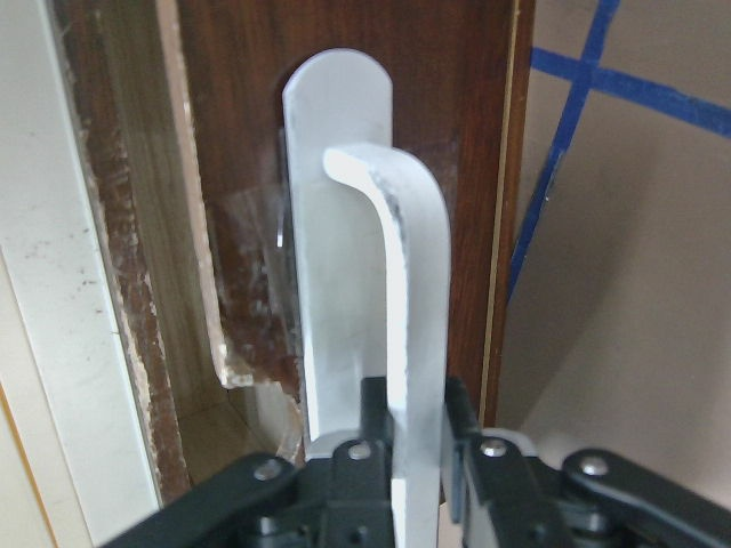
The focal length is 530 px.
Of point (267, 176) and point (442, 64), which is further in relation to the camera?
point (442, 64)

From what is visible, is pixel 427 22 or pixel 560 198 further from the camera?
pixel 560 198

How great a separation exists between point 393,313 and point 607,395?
0.208 m

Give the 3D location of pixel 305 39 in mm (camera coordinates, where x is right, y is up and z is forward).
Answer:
(-15, 52, 118)

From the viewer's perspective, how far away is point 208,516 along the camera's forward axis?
0.293ft

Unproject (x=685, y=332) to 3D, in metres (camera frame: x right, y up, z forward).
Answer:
(0.139, -0.027, 0.237)

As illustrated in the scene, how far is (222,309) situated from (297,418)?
0.143ft

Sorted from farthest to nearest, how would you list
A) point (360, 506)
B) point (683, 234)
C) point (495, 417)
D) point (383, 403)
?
point (495, 417) > point (683, 234) > point (383, 403) > point (360, 506)

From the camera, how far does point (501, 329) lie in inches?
12.69

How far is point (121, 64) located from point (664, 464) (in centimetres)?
28.9

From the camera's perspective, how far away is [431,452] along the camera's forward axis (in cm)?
13.5

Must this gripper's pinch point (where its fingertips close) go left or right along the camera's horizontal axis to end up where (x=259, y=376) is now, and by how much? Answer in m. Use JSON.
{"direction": "left", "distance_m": 0.041}

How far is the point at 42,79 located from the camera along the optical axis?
155mm

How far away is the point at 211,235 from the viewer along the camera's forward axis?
120 mm

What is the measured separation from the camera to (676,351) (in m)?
0.243

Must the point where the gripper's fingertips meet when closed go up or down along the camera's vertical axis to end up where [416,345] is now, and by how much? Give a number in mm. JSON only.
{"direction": "up", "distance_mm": 22}

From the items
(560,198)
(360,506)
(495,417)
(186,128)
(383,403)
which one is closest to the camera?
(360,506)

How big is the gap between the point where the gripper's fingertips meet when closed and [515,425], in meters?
0.207

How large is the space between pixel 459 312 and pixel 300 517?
0.204 meters

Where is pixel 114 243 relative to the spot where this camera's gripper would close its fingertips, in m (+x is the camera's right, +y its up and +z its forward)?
(-0.096, 0.048, 0.016)

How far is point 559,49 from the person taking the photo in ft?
0.825

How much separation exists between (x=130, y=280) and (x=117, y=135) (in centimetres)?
4.8

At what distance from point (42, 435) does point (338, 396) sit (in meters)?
0.117

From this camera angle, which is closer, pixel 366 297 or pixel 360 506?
pixel 360 506

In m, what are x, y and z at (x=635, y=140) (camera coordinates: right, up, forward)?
(0.115, 0.058, 0.234)

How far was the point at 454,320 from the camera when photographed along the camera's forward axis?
293 mm

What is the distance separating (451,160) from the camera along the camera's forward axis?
17.4cm
